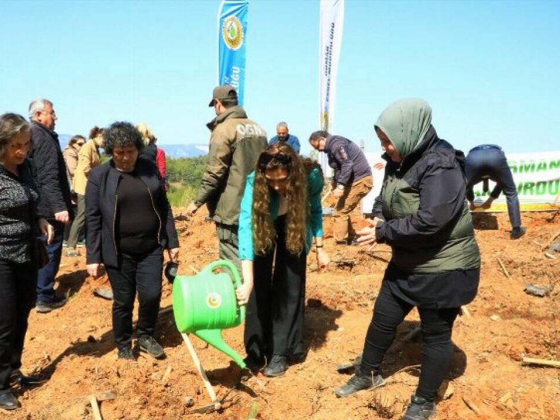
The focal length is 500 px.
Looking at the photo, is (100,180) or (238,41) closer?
(100,180)

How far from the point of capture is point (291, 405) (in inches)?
134

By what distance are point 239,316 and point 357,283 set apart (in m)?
2.80

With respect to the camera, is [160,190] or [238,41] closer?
[160,190]

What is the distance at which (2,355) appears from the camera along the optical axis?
326 centimetres

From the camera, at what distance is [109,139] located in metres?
3.53

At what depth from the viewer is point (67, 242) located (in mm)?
7601

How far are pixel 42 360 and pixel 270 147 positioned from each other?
9.34 feet

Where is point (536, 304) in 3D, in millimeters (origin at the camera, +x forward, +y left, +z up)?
(5159, -2532, -938)

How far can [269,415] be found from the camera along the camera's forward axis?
10.9 ft

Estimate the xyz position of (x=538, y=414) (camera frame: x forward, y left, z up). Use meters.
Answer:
(3.25, -1.60, -1.27)

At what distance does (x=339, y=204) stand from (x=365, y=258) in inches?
60.2

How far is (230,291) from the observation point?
3166 mm

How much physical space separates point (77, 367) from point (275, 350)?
1617mm

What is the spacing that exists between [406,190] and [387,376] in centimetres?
155

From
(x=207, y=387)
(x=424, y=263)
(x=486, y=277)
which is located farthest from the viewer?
(x=486, y=277)

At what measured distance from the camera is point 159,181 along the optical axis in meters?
3.86

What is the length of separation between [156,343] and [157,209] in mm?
1150

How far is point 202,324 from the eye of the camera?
3113mm

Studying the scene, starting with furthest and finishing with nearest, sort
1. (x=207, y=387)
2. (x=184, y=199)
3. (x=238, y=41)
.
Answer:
1. (x=184, y=199)
2. (x=238, y=41)
3. (x=207, y=387)

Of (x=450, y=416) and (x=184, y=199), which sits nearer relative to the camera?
(x=450, y=416)

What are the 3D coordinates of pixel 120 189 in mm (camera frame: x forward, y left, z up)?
(3677, 1183, 150)

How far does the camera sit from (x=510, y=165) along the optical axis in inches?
415
